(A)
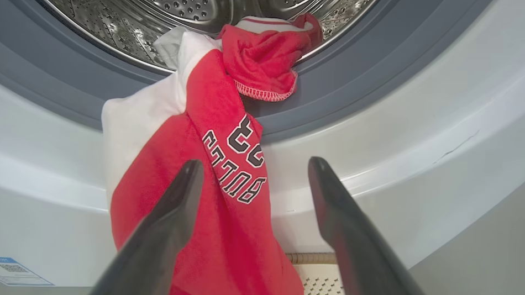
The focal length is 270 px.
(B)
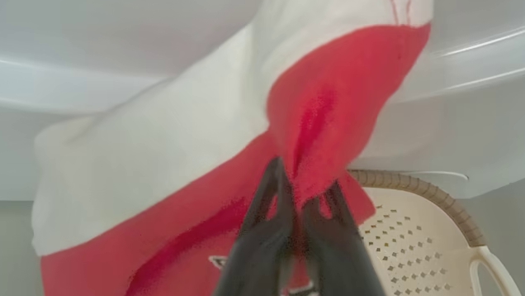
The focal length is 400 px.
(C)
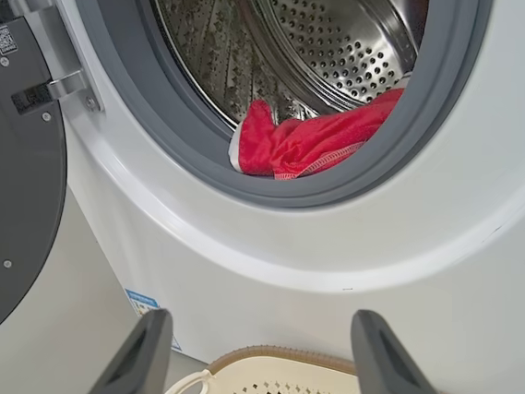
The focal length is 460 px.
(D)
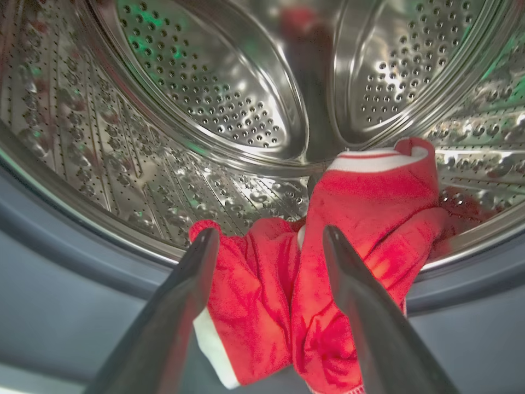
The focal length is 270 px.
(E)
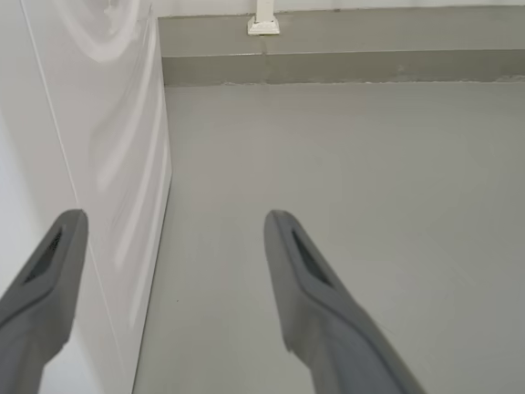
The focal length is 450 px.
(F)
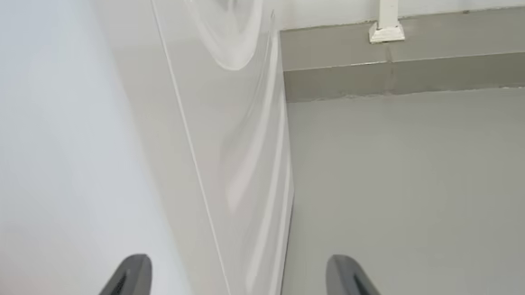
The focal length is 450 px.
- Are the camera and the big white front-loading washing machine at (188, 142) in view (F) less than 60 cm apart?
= Yes
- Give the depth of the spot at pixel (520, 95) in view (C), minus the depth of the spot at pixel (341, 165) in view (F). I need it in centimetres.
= -56.2
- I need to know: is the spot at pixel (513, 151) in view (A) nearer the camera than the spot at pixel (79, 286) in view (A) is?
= Yes
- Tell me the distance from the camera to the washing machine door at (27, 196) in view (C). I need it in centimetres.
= 45.0
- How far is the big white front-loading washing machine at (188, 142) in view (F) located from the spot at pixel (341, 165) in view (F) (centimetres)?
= 62.3
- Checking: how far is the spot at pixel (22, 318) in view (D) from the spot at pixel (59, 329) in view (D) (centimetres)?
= 1.7
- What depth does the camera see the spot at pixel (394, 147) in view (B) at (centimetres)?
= 25.5
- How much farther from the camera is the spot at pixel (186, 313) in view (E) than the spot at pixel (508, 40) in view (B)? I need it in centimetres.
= 41.3
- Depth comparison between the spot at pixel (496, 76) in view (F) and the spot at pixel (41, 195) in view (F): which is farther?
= spot at pixel (496, 76) in view (F)
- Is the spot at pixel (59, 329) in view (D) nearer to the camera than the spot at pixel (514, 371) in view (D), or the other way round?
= spot at pixel (514, 371) in view (D)
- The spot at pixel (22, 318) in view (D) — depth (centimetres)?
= 12.2
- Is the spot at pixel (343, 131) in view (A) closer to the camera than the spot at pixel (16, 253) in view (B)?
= Yes
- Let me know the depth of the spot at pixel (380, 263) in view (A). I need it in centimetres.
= 6.3
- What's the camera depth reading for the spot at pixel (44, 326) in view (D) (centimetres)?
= 12.6
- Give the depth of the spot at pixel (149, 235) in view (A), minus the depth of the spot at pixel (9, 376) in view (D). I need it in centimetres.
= -3.9
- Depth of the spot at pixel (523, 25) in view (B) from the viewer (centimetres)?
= 16.2
